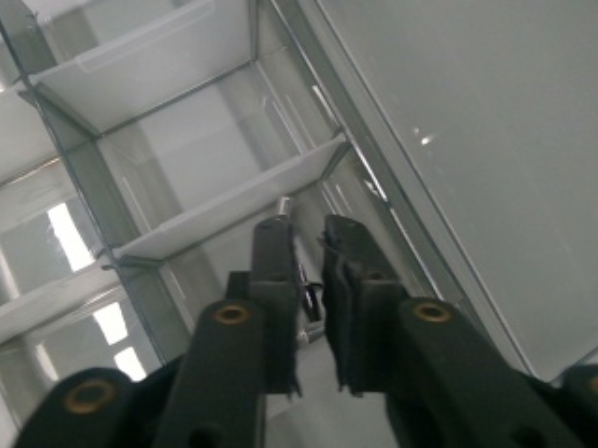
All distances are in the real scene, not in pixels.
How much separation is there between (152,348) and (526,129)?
0.147 meters

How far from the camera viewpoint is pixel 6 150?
0.113m

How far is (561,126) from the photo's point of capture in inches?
5.83

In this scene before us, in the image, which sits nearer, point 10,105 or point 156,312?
point 10,105

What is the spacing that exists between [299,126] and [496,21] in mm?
81

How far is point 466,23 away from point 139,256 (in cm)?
13.6

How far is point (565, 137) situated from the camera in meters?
0.148

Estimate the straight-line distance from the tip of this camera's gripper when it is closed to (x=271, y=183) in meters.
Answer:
0.020

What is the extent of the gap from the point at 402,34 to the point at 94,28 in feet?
0.354

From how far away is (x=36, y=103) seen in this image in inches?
3.80

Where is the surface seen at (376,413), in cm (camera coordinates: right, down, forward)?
(2.5, 6.2, 13.3)

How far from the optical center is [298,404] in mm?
131

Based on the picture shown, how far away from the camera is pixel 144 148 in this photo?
0.135 meters

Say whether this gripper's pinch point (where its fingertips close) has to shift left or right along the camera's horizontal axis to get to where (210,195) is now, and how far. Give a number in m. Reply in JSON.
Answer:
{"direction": "left", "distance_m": 0.031}

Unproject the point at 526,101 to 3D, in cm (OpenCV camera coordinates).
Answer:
(7.9, -4.3, 14.8)

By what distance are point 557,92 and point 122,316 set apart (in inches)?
6.65

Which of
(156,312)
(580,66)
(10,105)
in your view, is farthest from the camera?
(580,66)

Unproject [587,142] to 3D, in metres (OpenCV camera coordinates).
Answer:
(0.100, -0.028, 0.148)

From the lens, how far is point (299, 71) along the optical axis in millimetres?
142

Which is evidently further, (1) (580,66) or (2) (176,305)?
(1) (580,66)

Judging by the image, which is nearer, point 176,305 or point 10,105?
point 10,105

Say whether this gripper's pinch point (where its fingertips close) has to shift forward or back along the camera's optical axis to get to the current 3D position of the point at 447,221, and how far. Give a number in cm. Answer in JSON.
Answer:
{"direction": "forward", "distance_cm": 2.6}

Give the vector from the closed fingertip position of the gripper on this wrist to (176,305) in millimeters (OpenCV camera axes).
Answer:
(-41, 20, 18)

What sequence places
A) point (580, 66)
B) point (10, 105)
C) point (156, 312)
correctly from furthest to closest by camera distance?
1. point (580, 66)
2. point (156, 312)
3. point (10, 105)

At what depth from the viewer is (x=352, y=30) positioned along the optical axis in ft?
0.447

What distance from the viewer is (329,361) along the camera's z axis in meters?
0.133

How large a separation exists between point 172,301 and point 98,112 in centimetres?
6.4
